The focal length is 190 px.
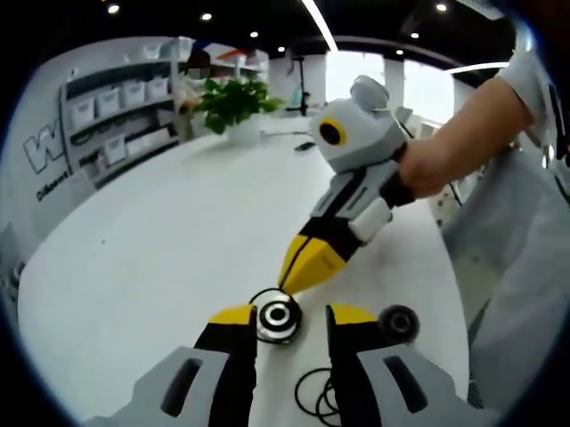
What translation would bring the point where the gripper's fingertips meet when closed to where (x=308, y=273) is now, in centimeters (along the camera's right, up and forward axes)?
(1.0, 2.0, 1.5)

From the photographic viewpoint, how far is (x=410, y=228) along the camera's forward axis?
0.247 metres

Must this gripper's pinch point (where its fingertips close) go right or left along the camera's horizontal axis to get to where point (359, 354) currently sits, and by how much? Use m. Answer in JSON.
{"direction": "right", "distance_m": 0.023}

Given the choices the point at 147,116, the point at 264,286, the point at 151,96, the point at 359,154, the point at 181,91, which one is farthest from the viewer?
the point at 147,116

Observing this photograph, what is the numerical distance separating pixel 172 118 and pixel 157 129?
268mm

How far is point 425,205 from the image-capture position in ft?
0.969

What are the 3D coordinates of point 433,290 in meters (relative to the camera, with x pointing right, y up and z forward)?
(0.161, -0.081, 0.157)

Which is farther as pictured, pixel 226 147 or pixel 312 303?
pixel 226 147

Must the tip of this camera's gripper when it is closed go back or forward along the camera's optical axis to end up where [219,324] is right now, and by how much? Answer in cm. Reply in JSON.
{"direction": "back", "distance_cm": 3.4}

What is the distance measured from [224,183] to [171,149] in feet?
2.651

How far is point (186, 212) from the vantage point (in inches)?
12.32

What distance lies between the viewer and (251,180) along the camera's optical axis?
40.6 centimetres

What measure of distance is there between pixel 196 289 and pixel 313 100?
4984mm

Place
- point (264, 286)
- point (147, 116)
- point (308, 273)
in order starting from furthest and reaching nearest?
point (147, 116) → point (264, 286) → point (308, 273)

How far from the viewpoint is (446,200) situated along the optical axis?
5.176ft

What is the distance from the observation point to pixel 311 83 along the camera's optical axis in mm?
3849

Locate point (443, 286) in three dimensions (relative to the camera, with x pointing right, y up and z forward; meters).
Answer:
(0.181, -0.079, 0.157)

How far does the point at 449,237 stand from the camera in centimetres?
22.3

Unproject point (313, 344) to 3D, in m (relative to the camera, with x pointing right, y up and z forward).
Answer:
(0.019, -0.106, 0.133)

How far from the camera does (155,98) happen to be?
54.43 inches

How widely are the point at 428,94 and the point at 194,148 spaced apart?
207.43 inches

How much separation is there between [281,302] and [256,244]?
0.338 ft

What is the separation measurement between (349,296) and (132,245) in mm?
334

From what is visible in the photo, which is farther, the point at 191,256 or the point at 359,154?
the point at 191,256

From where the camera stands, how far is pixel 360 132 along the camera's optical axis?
5.35 inches

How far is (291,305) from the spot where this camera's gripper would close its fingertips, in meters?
0.035

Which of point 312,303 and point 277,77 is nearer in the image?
point 312,303
